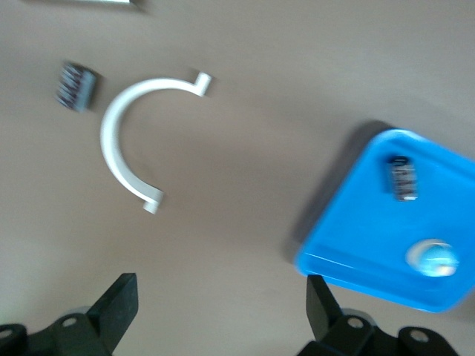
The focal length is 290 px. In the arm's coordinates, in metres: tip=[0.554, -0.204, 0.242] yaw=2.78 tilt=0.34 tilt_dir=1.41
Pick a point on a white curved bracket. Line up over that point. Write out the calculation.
White curved bracket: at (144, 190)
Going straight down, the gripper lands at: (218, 151)
Offset right in the image ≈ -0.103 m
Offset up in the image ≈ -0.045 m
Image right, in the arm's axes = (cos(yaw), sin(yaw)) = (cos(2.78), sin(2.78)) = (-0.935, 0.354)
Image up, in the arm's axes = (-sin(yaw), cos(yaw)) = (-0.354, -0.935)
Move = offset right · image right + offset up · image up = -0.103 · (-0.935, 0.354) + (-0.045) · (-0.354, -0.935) = (0.112, 0.006) m
New position = tip + move = (0.554, -0.204) + (0.112, 0.006) = (0.666, -0.198) m
Distance to move = √(0.112² + 0.006²) = 0.112 m
Lined up before the move (within 0.02 m)? 0.112 ≥ 0.02, so no
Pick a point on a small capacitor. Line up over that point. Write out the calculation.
Small capacitor: at (403, 172)
Going straight down, the gripper lands at: (218, 151)
Offset right in the image ≈ 0.252 m
Offset up in the image ≈ -0.030 m
Image right, in the arm's axes = (cos(yaw), sin(yaw)) = (cos(2.78), sin(2.78)) = (-0.935, 0.354)
Image up, in the arm's axes = (-sin(yaw), cos(yaw)) = (-0.354, -0.935)
Move = offset right · image right + offset up · image up = 0.252 · (-0.935, 0.354) + (-0.030) · (-0.354, -0.935) = (-0.225, 0.117) m
New position = tip + move = (0.554, -0.204) + (-0.225, 0.117) = (0.329, -0.087) m
Distance to move = √((-0.225)² + 0.117²) = 0.254 m
Lined up before the move (within 0.02 m)? 0.254 ≥ 0.02, so no
